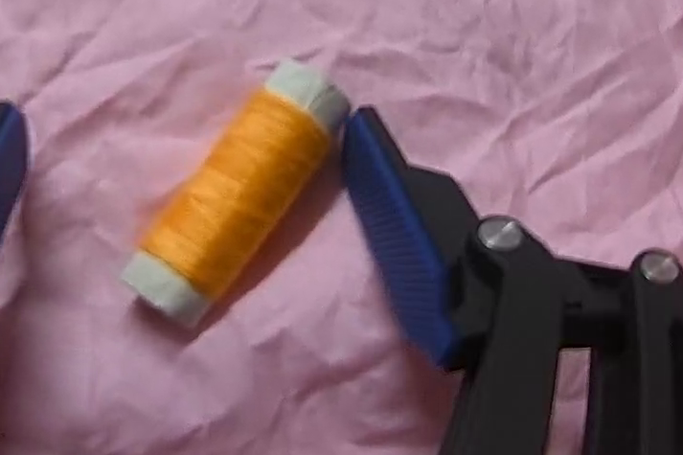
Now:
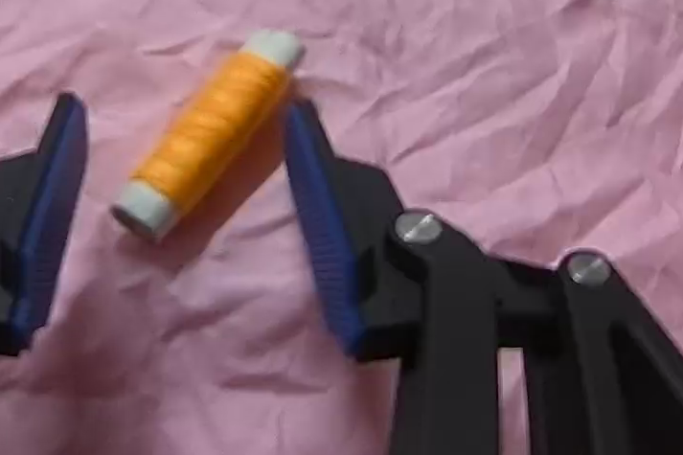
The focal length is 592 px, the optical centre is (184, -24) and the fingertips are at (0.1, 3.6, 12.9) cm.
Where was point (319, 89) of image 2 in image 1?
[450, 109]
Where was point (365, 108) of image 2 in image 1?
[499, 132]
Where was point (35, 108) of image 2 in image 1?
[125, 132]
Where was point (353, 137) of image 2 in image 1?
[489, 163]
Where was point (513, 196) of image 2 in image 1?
[645, 223]
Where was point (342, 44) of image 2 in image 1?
[470, 60]
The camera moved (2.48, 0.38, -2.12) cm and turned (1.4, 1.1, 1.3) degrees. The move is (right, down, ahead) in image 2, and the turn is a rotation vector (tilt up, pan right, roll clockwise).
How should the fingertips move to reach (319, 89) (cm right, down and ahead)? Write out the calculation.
In image 1: (450, 109)
Lens distortion: too large to triangulate
Depth by eye ≈ 14.2 cm
Right of the camera = (x - centre x) × depth / focal length = (319 - 184) × 14.2 / 592 = 3.2 cm
Down from the camera = (y - centre y) × depth / focal length = (89 - (-24)) × 14.2 / 592 = 2.7 cm
From the fingertips = (right, down, depth) - fingertips = (3.2, 2.7, 14.2) - (0.1, 3.6, 12.9) = (3.1, -0.9, 1.3) cm
If I closed now, would that point be between the fingertips? maybe
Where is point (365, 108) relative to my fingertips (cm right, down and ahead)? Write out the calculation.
In image 1: (499, 132)
Lens distortion: too large to triangulate
Depth by eye ≈ 13.7 cm
Right of the camera ≈ 4.4 cm
Down from the camera ≈ 3.2 cm
From the fingertips = (right, down, depth) - fingertips = (4.4, 3.2, 13.7) - (0.1, 3.6, 12.9) = (4.3, -0.4, 0.8) cm
If I closed now, would that point be between the fingertips? maybe
